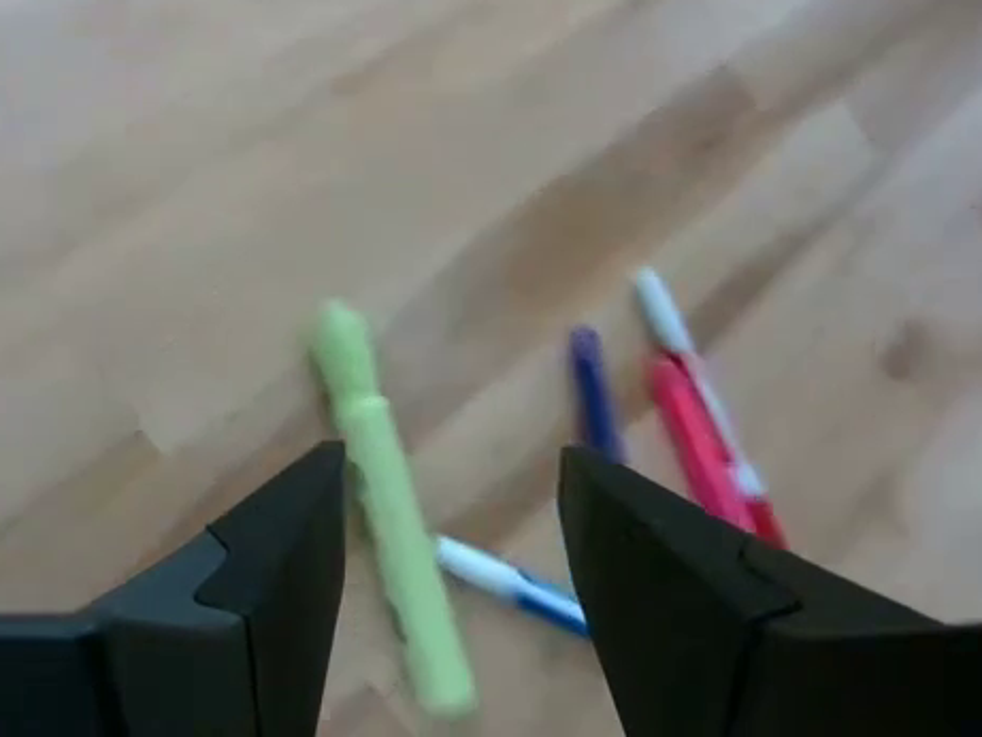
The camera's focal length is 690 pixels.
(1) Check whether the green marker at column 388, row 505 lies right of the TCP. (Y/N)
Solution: N
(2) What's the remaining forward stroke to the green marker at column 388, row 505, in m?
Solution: approximately 0.076 m
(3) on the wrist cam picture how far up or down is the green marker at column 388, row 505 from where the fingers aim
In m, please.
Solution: down 0.052 m
